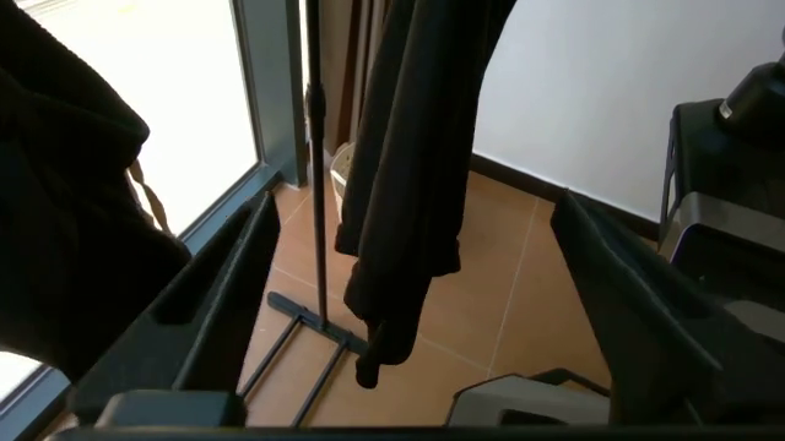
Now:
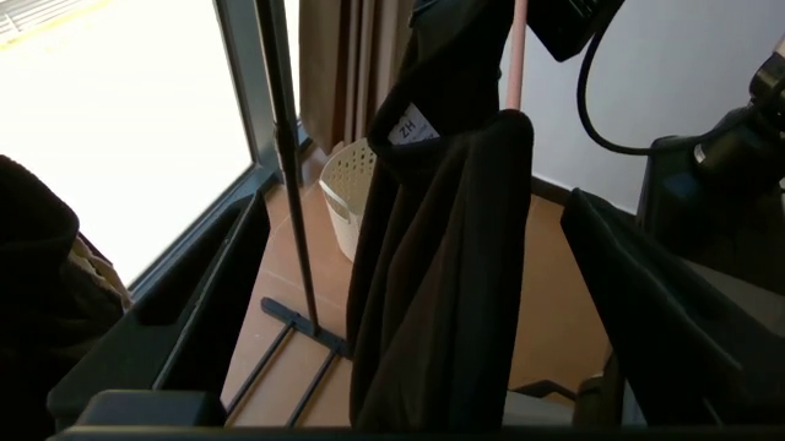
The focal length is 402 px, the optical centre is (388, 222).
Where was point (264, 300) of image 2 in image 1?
[270, 294]
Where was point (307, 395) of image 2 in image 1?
[316, 388]
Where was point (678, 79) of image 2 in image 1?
[678, 75]
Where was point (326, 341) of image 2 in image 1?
[334, 335]
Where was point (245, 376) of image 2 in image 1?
[254, 368]
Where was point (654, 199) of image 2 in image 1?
[684, 156]
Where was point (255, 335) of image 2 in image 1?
[261, 329]
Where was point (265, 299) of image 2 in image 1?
[271, 293]
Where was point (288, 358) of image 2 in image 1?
[296, 351]
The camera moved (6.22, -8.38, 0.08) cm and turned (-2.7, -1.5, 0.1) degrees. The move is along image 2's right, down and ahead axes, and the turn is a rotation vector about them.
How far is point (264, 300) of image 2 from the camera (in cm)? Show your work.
Match in image 1: (270, 294)
Lens distortion: small
With the camera's turn undone = (270, 294) rotated by (2.7, 1.5, -0.1) degrees = (282, 274)
Shift in y = 274 - 300 = -26 px
Pixels from centre = 274 - 222 = 52 px
Depth = (focal length * move down - pixels from centre * move ahead) / shift = (402 * (-8.38) - 52 * 0.08) / (-26) = (-3368.76 - 4.16) / (-26) = -3372.92 / (-26) = 129.7 cm
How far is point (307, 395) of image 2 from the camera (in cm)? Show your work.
Match in image 1: (316, 388)
Lens distortion: small
With the camera's turn undone = (316, 388) rotated by (2.7, 1.5, -0.1) degrees = (328, 366)
Shift in y = 366 - 395 = -29 px
Pixels from centre = 366 - 222 = 144 px
Depth = (focal length * move down - pixels from centre * move ahead) / shift = (402 * (-8.38) - 144 * 0.08) / (-29) = (-3368.76 - 11.52) / (-29) = -3380.28 / (-29) = 116.6 cm
